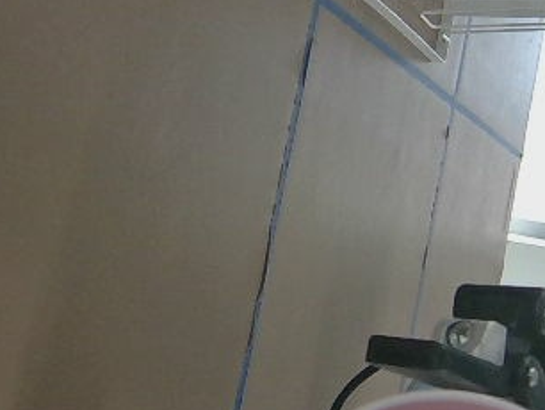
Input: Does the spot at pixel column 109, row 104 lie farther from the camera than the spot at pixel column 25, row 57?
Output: Yes
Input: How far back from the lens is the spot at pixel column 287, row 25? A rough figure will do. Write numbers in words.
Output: Twenty-five inches
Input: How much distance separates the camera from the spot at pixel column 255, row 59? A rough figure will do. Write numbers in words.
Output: Twenty-four inches
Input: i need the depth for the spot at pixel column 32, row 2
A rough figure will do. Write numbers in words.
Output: Sixteen inches
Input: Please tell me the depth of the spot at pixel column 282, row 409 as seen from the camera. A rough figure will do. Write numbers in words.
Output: Twenty-nine inches
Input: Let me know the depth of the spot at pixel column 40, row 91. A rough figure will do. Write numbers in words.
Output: Sixteen inches
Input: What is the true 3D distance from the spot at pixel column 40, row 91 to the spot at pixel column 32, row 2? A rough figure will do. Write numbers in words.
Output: Two inches
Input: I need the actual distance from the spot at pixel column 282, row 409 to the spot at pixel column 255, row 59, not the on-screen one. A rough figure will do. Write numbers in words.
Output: Twelve inches
